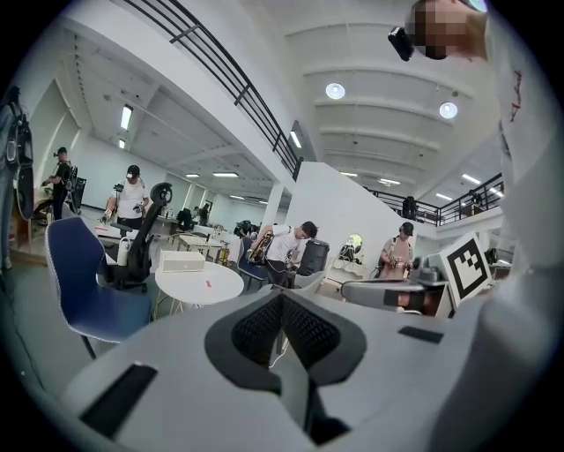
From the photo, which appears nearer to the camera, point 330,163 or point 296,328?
point 296,328

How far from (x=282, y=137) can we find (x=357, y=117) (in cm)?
357.9

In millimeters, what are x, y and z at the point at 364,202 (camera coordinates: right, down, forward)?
(2394, -652, 3457)

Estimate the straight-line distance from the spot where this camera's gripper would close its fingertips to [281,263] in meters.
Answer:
1.553

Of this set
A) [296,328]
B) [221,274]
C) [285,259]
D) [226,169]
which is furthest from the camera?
[226,169]

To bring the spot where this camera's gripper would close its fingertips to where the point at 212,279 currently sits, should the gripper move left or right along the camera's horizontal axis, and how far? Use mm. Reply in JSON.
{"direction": "left", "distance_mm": 399}

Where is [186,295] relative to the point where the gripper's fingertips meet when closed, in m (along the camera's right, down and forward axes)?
(-0.416, 0.248, 0.351)

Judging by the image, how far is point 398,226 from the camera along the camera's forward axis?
118.33 inches

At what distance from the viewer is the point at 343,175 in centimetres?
379.7

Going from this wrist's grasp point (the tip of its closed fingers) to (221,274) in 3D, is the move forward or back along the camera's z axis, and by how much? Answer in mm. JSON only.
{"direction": "forward", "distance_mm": 674}

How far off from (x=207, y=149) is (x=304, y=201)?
3.197 metres

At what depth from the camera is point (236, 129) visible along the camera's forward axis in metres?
1.907

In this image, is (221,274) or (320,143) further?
(320,143)

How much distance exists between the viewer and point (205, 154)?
3.088 metres

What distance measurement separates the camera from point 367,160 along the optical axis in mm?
5998

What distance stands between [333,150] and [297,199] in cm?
421.1

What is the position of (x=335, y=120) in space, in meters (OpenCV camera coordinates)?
(2.300, -4.476, 4.598)

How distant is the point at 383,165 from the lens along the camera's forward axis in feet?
19.120

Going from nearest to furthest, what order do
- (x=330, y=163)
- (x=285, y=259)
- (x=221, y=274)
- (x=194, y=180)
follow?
(x=221, y=274) < (x=285, y=259) < (x=194, y=180) < (x=330, y=163)

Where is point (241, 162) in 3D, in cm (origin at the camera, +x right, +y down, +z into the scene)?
(-113.4, -178.7, 353.2)

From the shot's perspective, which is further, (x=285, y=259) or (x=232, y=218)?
(x=232, y=218)

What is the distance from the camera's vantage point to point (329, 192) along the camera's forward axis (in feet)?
12.751

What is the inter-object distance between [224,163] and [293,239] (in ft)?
11.733

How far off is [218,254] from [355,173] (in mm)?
8005

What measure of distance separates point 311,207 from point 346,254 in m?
1.727

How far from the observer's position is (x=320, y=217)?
12.698ft

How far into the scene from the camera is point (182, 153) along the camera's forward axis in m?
3.367
